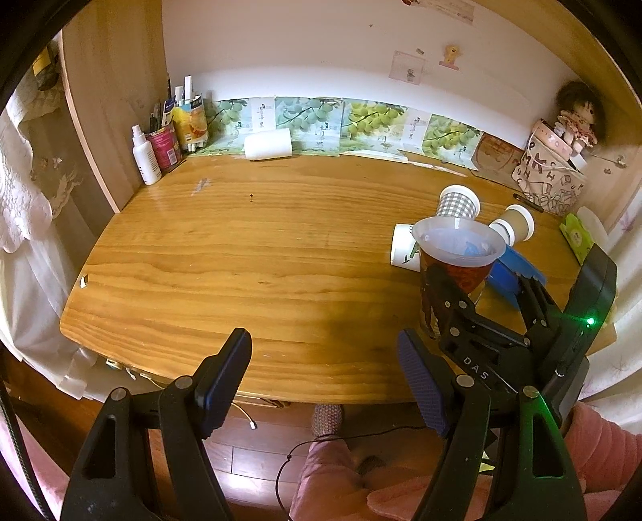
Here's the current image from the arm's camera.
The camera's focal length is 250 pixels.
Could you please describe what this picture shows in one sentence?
A fisheye view shows black robotic grippers over a wooden desk with several cups, stationery, leafy green pictures along the back and a doll on the right, while someone in pink sits nearby.
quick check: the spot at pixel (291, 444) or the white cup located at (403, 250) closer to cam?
the white cup located at (403, 250)
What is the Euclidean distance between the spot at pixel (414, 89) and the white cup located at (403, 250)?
16.6 inches
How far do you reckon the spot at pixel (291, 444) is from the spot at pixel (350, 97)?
42.8 inches
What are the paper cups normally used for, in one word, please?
Drinking
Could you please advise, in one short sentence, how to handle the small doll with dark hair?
Hold it gently around its body rather than pulling its hair.
